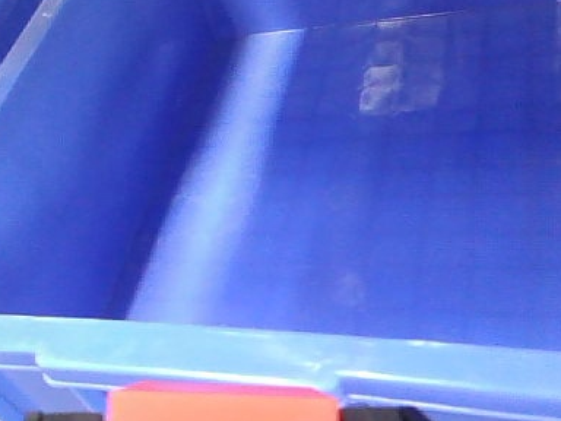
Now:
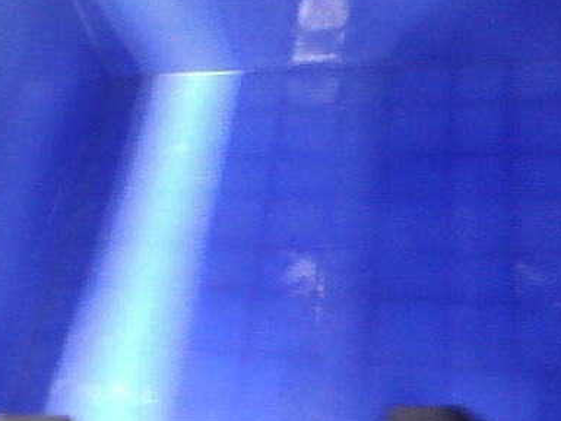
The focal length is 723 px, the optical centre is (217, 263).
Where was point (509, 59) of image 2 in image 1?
[487, 8]
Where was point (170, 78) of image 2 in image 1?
[256, 36]
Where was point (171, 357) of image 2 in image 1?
[250, 180]
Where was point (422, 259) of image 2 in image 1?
[420, 117]
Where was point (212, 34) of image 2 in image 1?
[286, 0]
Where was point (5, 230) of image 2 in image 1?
[148, 99]
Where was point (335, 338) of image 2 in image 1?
[358, 161]
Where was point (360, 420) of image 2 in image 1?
[371, 199]
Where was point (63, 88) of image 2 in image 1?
[187, 30]
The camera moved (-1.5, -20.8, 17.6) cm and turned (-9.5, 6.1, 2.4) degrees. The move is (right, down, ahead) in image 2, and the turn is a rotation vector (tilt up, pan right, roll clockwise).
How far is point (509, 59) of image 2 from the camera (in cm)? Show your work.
Same point in image 1: (487, 8)
Lens distortion: small
With the camera's turn undone = (487, 8) rotated by (9.5, -6.1, -2.4) degrees = (405, -135)
Shift in y = -135 - 59 = -194 px
Pixels from centre = -135 - 263 = -398 px
Depth = (focal length × move down - pixels from centre × move ahead) / shift = (723 × (-20.8) - (-398) × 17.6) / (-194) = (-15038.4 - (-7004.8)) / (-194) = -8033.6 / (-194) = 41.4 cm
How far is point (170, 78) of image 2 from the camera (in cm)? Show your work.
Same point in image 1: (256, 36)
Lens distortion: small
With the camera's turn undone = (256, 36) rotated by (9.5, -6.1, -2.4) degrees = (166, -104)
Shift in y = -104 - 78 = -182 px
Pixels from centre = -104 - 263 = -367 px
Depth = (focal length × move down - pixels from centre × move ahead) / shift = (723 × (-20.8) - (-367) × 17.6) / (-182) = (-15038.4 - (-6459.2)) / (-182) = -8579.2 / (-182) = 47.1 cm
